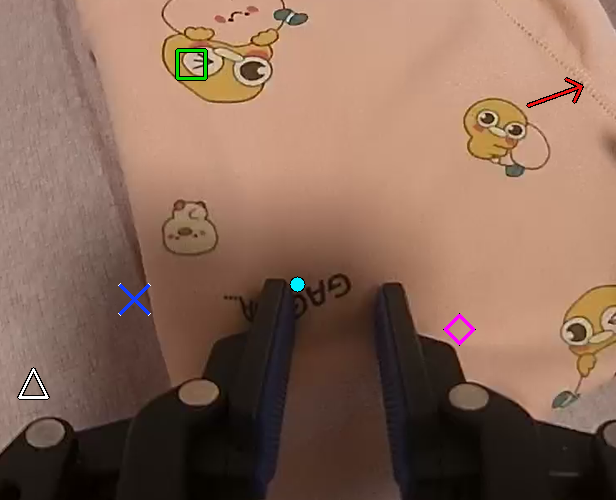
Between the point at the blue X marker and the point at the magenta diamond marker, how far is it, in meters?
roughly 0.082 m

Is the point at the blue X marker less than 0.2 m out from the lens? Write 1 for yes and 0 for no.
1

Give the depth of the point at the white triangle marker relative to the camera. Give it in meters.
roughly 0.114 m

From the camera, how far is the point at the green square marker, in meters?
roughly 0.125 m

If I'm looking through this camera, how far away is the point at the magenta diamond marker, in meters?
roughly 0.115 m

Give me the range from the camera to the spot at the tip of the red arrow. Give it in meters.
roughly 0.138 m

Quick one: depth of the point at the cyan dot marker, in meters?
roughly 0.114 m

